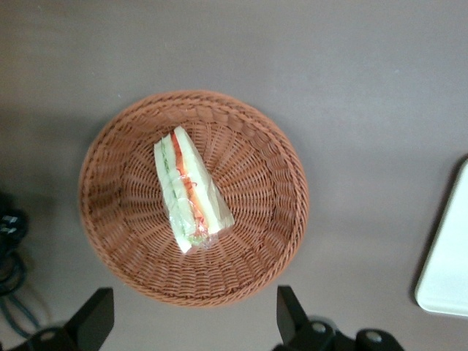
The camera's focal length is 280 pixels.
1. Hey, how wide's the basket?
roughly 0.289 metres
